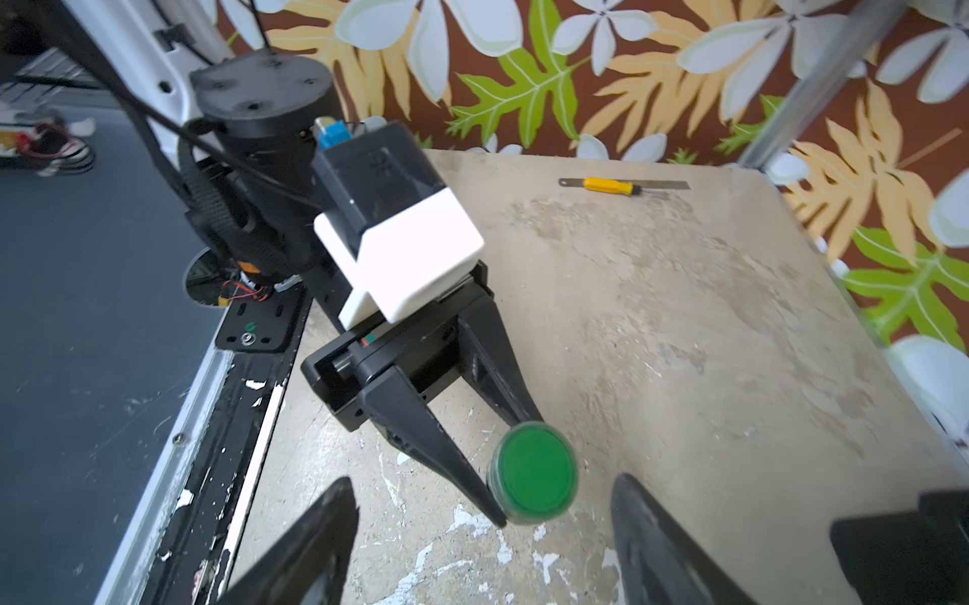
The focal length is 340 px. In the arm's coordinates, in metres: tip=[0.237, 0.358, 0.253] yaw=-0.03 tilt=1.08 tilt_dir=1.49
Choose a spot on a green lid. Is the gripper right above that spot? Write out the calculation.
Green lid: pixel (536, 461)
Going straight down, the gripper lands at: (455, 538)
Error right in the picture ≈ 0.024 m
Error up in the picture ≈ 0.016 m
Picture right, in the arm's axes = (cos(yaw), sin(yaw)) = (cos(-0.03), sin(-0.03)) = (1.000, -0.030)
Picture up, in the arm's axes = (-sin(yaw), cos(yaw)) = (0.030, 1.000)
Move = error right * picture right + error up * picture up = 0.024 * (1.000, -0.030) + 0.016 * (0.030, 1.000) = (0.024, 0.015) m
Goal = tip + move = (0.237, 0.358) + (0.024, 0.015) = (0.261, 0.373) m
Distance to move = sqrt(0.024^2 + 0.015^2) = 0.028 m
Lined up (within 0.02 m)? 0.028 >= 0.02, so no
